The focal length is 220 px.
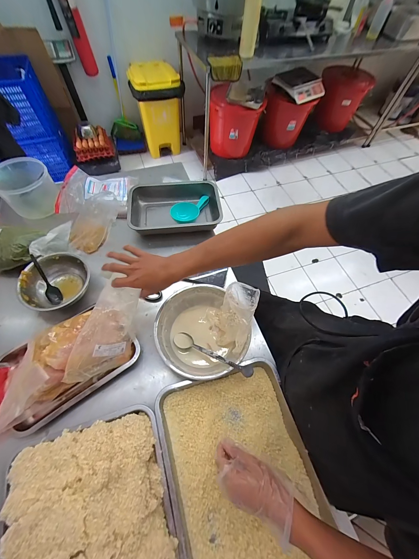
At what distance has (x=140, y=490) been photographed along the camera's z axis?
392mm

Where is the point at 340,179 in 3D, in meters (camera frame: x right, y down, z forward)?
(1.263, -0.964, 2.158)

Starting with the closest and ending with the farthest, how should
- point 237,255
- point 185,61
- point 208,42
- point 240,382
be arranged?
point 237,255 → point 240,382 → point 208,42 → point 185,61

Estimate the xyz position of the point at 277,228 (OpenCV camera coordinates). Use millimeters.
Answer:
(109, -82, 361)

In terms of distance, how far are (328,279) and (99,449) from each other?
1.639 m

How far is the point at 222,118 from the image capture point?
1.787 meters

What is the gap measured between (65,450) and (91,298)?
383 mm

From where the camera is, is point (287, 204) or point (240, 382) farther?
point (287, 204)

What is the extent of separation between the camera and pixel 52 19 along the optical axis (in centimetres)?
165.9

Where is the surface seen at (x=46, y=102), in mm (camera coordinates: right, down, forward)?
(-1297, -1412, 1788)

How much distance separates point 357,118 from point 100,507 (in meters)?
3.044

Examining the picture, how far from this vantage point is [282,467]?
46.8cm

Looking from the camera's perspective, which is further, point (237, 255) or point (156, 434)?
point (156, 434)

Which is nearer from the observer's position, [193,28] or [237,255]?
[237,255]

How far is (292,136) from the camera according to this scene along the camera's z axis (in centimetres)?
198.3

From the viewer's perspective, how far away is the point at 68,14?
167.1 centimetres

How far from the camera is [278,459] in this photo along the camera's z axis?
474mm

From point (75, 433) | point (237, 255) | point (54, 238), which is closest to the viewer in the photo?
point (237, 255)

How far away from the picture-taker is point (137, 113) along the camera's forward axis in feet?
7.318

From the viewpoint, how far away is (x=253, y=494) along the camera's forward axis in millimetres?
365

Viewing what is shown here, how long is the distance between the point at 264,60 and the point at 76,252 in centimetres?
166.7

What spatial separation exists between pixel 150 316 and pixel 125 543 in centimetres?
42.1

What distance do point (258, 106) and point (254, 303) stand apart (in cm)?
179.8
